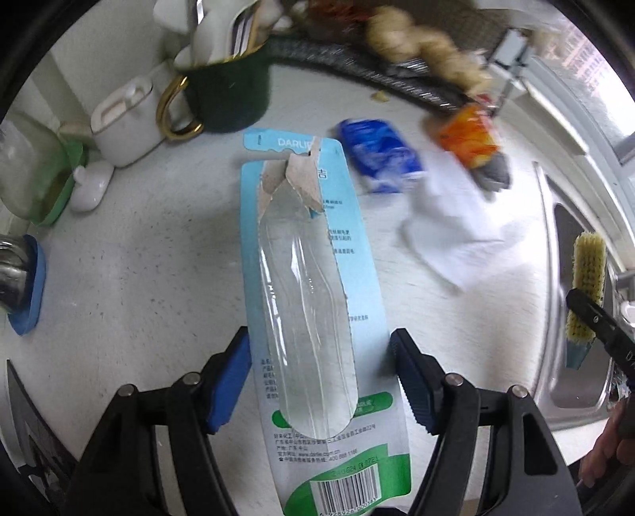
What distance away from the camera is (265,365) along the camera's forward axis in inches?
3.89

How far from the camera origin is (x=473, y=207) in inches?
7.85

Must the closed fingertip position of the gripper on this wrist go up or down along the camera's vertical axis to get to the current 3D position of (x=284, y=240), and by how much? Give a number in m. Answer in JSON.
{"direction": "up", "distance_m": 0.047}

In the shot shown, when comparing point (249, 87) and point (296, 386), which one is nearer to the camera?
point (296, 386)

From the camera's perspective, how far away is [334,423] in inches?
3.47

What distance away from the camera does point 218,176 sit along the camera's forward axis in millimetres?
183

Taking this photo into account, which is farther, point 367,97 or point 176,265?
point 367,97

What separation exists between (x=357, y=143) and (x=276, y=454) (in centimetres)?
22.1

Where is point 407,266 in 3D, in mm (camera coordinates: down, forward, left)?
(-1, 176, -65)

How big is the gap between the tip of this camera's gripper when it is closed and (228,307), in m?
0.07

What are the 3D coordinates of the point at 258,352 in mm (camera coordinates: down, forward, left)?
(37, 101, 28)

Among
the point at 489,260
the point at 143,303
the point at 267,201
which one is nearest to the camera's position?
the point at 267,201

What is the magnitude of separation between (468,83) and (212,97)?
23.8 cm

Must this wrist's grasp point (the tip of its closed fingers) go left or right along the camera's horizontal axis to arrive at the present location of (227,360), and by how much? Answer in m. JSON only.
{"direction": "left", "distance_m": 0.036}

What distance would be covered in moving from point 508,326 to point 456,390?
16.6 cm

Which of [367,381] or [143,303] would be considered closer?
[367,381]

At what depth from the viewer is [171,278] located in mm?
157

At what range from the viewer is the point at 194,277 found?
15.9 cm

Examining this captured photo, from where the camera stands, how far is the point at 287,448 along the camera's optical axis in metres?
0.09

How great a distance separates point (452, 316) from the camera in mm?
169

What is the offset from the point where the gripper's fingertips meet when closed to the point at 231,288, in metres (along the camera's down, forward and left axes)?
(-0.020, 0.029, 0.061)

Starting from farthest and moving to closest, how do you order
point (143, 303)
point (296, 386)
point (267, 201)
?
1. point (143, 303)
2. point (267, 201)
3. point (296, 386)

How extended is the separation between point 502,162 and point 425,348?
0.723 feet

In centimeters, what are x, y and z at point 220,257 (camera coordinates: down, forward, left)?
(-0.7, 16.5, 7.2)

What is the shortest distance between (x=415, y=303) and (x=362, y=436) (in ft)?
0.35

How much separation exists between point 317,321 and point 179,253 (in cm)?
12.6

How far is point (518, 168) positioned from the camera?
0.24 meters
